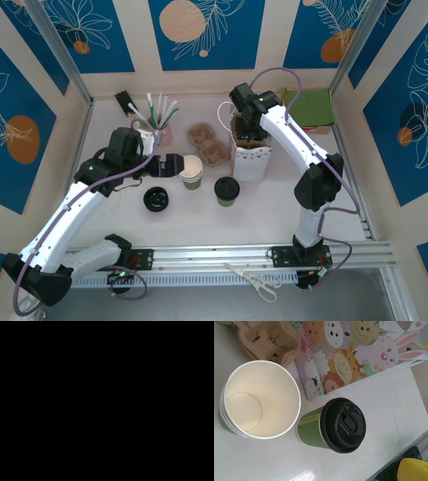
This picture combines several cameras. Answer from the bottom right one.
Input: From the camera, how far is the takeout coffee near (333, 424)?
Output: Approximately 27.4 centimeters.
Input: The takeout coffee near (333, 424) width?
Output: Approximately 11.6 centimeters.
